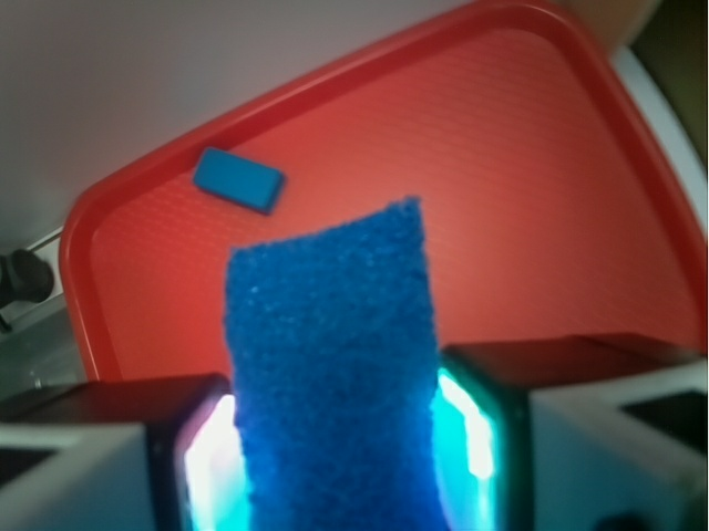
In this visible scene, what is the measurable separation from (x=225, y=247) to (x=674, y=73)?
1.083ft

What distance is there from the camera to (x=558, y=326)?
21.8 centimetres

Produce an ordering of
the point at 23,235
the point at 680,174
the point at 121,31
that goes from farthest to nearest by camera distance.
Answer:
the point at 23,235, the point at 680,174, the point at 121,31

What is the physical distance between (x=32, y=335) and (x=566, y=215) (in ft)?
1.333

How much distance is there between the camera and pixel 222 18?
19.2 centimetres

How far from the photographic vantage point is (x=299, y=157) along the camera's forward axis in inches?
10.08

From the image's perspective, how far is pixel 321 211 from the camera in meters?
0.249

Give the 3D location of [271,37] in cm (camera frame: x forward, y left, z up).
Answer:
(21.6, 4.0, 14.3)

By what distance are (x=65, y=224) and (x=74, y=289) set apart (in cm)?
5.2

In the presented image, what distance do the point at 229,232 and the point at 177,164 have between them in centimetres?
6.7

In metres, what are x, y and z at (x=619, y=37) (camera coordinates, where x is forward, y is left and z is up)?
(0.207, -0.179, 0.148)

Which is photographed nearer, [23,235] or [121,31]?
[121,31]

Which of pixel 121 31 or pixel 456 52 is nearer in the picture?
pixel 121 31

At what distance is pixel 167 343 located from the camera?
0.836 ft

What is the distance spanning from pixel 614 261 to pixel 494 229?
3.00 inches

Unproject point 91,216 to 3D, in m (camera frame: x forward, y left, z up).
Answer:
(0.271, 0.189, 0.042)

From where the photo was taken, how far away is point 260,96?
0.842 ft

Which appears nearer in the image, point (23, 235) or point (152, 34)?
point (152, 34)

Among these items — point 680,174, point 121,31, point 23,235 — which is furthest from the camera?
point 23,235

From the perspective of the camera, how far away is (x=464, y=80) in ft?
0.802

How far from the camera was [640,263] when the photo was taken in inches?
8.43

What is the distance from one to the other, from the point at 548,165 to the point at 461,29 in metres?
0.112

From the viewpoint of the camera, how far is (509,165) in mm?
233
